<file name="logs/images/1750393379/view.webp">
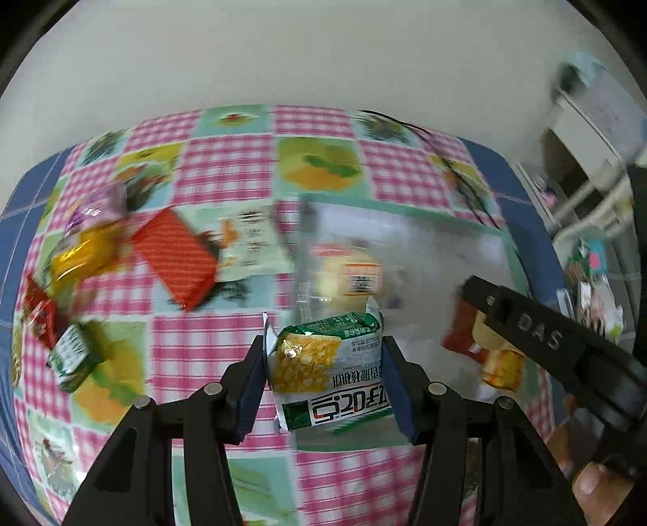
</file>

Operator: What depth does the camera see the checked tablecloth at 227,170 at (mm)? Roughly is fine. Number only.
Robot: 263
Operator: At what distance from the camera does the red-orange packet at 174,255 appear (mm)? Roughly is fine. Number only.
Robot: 208
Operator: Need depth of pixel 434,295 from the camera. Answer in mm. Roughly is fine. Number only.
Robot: 248
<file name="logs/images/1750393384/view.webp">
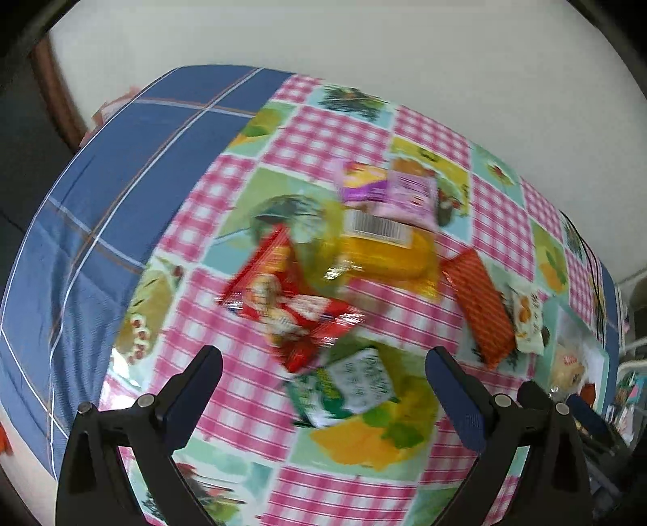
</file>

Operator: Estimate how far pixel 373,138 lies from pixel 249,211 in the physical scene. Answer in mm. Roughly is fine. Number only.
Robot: 176
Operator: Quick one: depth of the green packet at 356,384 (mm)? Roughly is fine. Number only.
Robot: 154
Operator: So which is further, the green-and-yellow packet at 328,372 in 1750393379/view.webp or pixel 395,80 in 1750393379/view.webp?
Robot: pixel 395,80 in 1750393379/view.webp
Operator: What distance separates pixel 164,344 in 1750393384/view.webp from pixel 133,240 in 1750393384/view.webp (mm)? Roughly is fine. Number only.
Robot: 106
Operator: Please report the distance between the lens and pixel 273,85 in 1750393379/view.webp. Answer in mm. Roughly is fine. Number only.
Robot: 303
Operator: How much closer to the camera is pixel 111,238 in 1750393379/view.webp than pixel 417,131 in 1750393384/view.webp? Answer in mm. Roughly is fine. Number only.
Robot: 81
